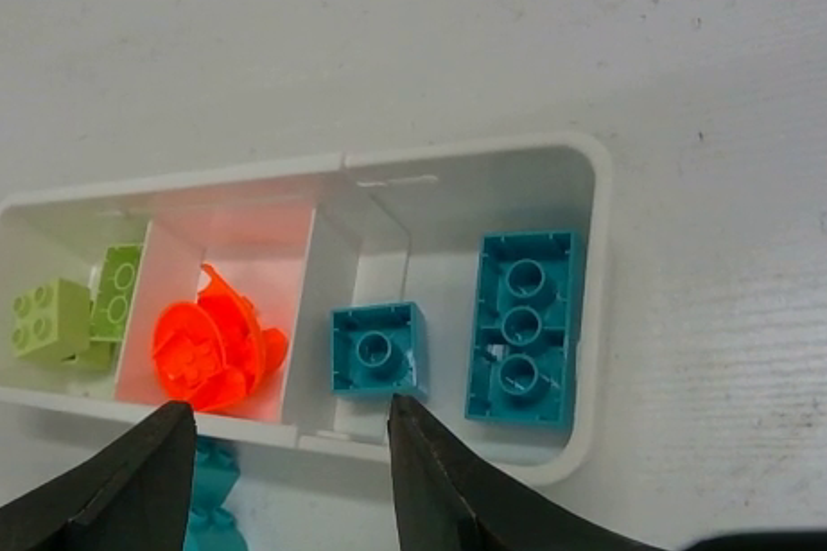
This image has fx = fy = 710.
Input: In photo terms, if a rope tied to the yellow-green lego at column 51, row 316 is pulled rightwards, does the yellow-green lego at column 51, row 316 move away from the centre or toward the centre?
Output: Toward the centre.
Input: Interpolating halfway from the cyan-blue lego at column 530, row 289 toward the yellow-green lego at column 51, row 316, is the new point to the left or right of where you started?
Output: Left.
